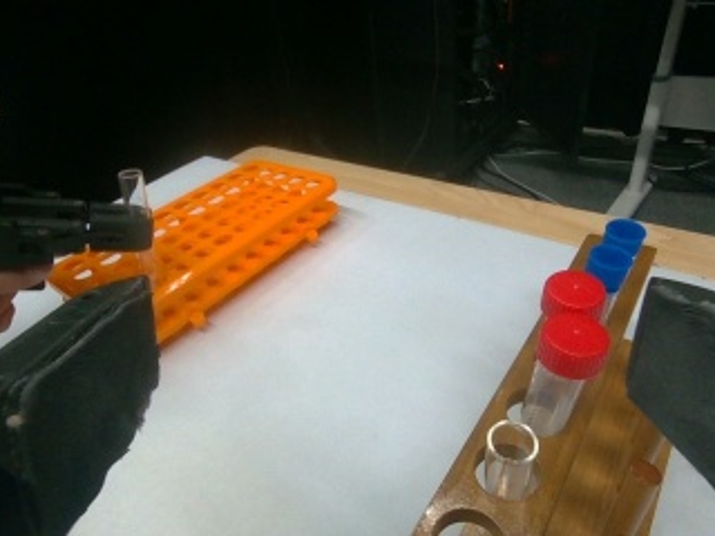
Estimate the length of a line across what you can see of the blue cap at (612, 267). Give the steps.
True size ≈ 1.7 cm
Edges: (592, 249), (624, 277)
Size in the image = √((624 - 592)² + (277 - 249)²) = 43 px
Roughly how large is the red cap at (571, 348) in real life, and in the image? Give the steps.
True size ≈ 2.1 cm
Edges: (565, 377), (580, 316)
Size in the image = √((580 - 565)² + (377 - 316)²) = 63 px
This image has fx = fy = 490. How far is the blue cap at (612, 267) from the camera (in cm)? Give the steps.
Depth = focal length × true size / size in the image = 490 × 1.7 / 43 = 19.4 cm
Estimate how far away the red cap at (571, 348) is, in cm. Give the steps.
Depth = focal length × true size / size in the image = 490 × 2.1 / 63 = 16.3 cm
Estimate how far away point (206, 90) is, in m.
1.404
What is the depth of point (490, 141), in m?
1.968
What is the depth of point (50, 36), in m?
0.959
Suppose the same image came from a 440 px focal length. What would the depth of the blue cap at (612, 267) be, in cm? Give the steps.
Depth = focal length × true size / size in the image = 440 × 1.7 / 43 = 17.4 cm
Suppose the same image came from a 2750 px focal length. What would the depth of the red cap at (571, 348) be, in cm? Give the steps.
Depth = focal length × true size / size in the image = 2750 × 2.1 / 63 = 91.7 cm
